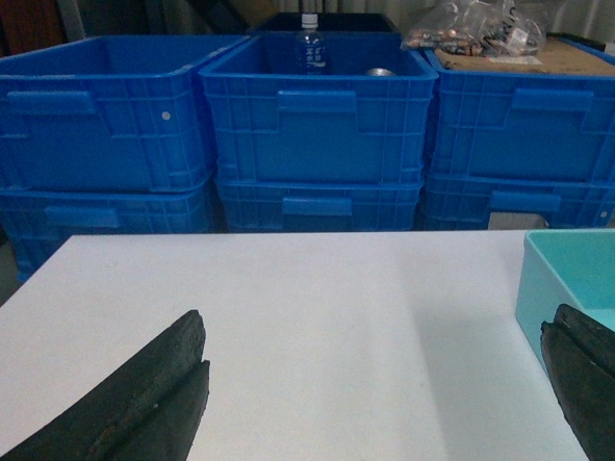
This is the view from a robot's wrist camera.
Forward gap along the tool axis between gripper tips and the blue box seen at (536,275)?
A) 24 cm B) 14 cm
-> A
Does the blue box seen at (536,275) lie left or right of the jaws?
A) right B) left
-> A
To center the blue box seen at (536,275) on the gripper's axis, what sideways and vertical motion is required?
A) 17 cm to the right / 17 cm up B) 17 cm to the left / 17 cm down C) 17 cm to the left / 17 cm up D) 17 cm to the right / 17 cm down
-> D
